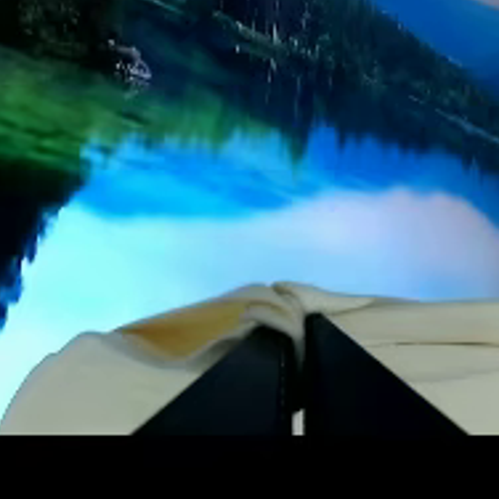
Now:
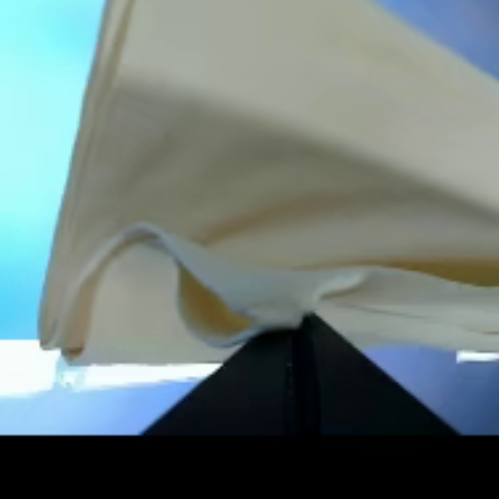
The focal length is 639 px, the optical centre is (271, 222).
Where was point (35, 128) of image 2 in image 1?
out of view
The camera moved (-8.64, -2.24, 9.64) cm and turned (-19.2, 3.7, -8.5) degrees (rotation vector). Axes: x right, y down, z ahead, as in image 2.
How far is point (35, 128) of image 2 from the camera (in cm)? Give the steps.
Match in image 1: out of view, so can't triangulate
Depth by eye ≈ 23.2 cm
